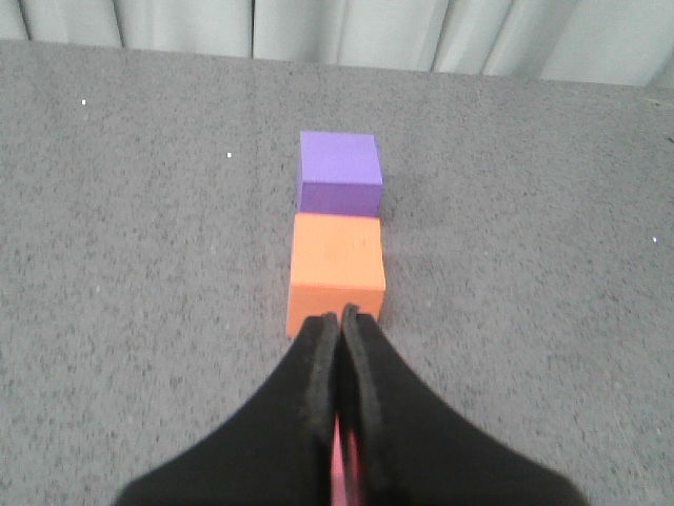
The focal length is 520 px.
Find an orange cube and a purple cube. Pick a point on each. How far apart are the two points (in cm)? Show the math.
Orange cube: pixel (338, 264), depth: about 32.5 cm
Purple cube: pixel (340, 181), depth: about 38.2 cm
Offset in the image plane: about 5.7 cm
Depth offset = 38.2 - 32.5 = 5.7 cm
Straight-line distance = sqrt(offset in the image plane^2 + depth offset^2) = sqrt(5.7^2 + 5.7^2) = 8.1 cm
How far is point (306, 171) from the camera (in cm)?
38.5
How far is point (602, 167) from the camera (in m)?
0.529
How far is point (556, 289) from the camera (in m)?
0.412
